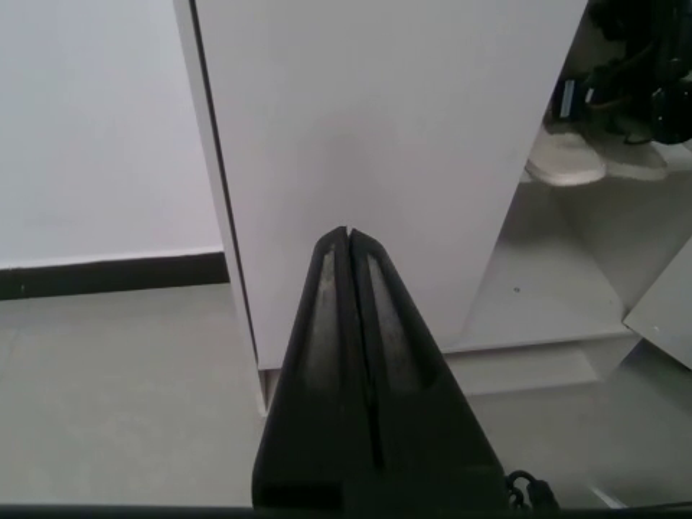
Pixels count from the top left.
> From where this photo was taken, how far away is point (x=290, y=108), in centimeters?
It's about 25.0cm away.
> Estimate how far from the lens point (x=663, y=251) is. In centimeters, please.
Estimated at 45.1cm.
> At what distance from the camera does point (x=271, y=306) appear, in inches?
About 14.4in.
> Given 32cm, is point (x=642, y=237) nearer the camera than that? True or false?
False
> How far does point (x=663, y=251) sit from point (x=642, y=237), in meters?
I'd say 0.027m.
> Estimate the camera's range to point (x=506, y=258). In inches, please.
21.1in, roughly.
